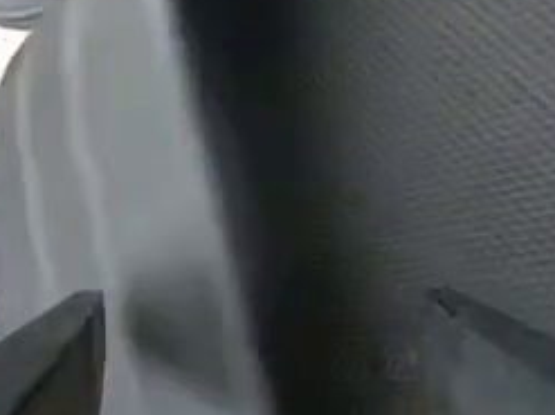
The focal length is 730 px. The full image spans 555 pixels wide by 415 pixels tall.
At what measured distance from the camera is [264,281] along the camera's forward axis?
4.59 inches

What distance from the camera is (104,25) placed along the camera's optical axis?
0.125 metres

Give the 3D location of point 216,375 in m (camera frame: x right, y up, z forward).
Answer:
(-0.010, -0.028, 0.120)

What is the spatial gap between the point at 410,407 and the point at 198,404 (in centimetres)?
3.7

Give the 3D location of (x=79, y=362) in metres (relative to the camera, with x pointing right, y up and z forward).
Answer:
(-0.024, -0.019, 0.085)

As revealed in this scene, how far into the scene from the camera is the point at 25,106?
0.152 m

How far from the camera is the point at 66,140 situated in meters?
0.140

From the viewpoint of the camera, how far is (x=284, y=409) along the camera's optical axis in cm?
11.7

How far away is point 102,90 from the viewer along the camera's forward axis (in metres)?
0.128

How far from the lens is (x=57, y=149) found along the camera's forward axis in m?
0.143

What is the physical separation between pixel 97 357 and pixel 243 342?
0.090 feet

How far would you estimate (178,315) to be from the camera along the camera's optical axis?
0.124 meters

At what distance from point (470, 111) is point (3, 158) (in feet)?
0.342

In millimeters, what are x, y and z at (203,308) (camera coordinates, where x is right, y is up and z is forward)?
(-13, -17, 118)

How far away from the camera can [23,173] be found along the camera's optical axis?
15.7 centimetres
